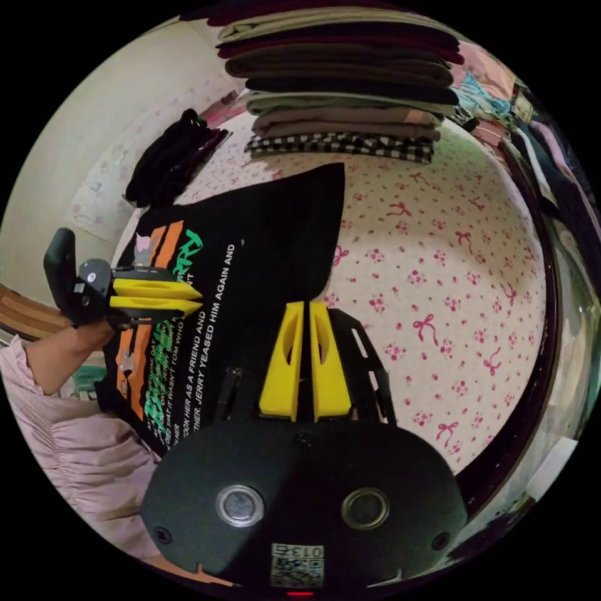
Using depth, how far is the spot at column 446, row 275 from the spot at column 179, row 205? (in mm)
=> 540
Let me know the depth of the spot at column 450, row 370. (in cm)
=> 13.7
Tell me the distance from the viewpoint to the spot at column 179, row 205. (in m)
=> 0.331
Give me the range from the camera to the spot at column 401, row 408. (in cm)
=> 14.4
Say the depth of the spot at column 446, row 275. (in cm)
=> 15.9
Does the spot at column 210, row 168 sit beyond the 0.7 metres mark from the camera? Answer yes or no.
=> no
